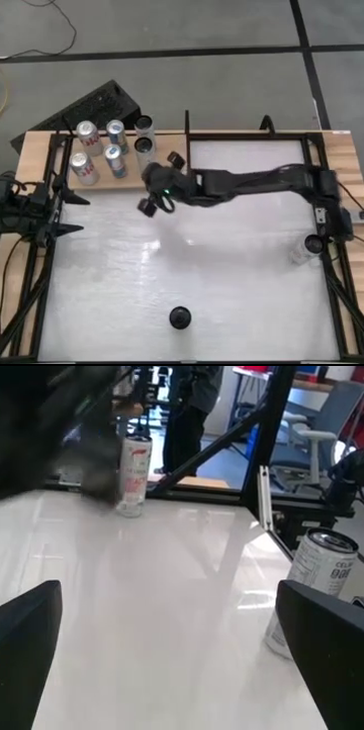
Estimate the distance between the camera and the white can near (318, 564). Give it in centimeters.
37.2
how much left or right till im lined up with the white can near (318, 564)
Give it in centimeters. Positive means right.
+17.9
